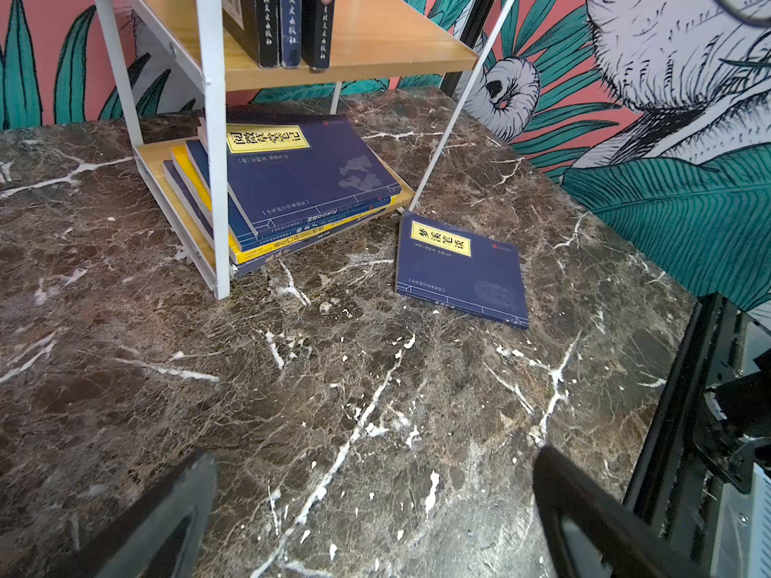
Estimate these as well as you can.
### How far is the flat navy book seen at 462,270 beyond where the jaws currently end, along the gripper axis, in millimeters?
340 mm from the fingertips.

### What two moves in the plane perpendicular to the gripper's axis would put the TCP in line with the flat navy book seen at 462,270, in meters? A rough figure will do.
The gripper should go 0.13 m to the right and 0.10 m down.

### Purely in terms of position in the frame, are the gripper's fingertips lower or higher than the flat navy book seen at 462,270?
In the frame, the gripper's fingertips appear lower than the flat navy book seen at 462,270.

